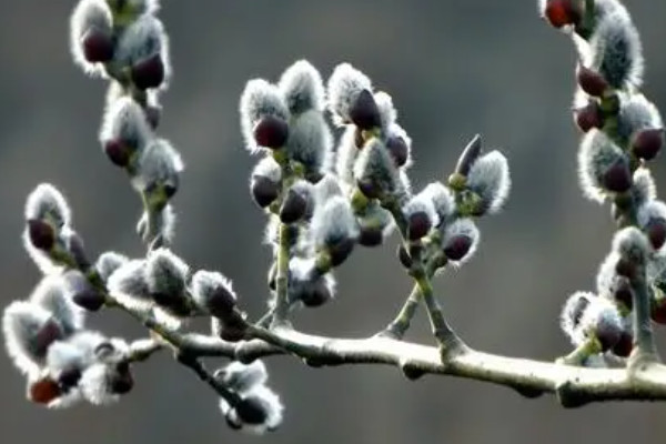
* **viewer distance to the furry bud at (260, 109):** 0.66 metres.
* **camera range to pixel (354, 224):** 0.66 metres.
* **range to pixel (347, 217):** 0.66 metres.
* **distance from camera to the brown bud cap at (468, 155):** 0.68 metres.
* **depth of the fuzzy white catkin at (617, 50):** 0.61 metres.
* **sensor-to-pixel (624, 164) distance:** 0.60 metres.
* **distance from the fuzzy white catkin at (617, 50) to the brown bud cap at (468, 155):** 0.08 metres.
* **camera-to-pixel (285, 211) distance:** 0.66 metres.
